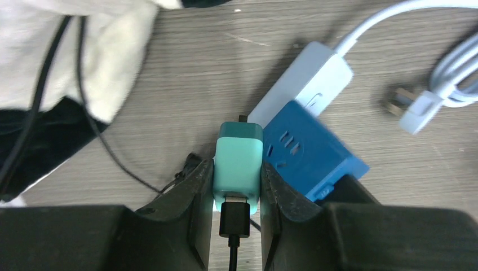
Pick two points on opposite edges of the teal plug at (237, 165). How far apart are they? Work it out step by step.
True span ≈ 4.4 cm
Edge pixels: (235, 197), (241, 122)
Apparent span = √((241 − 235)² + (197 − 122)²) = 75 px
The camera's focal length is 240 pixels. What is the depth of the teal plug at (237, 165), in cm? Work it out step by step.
Depth = focal length × true span / apparent span = 240 × 4.4 / 75 = 14.1 cm
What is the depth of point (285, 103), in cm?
18.3
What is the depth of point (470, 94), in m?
0.204
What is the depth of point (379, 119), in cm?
23.5
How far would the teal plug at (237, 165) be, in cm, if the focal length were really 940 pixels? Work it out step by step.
Depth = focal length × true span / apparent span = 940 × 4.4 / 75 = 55.1 cm
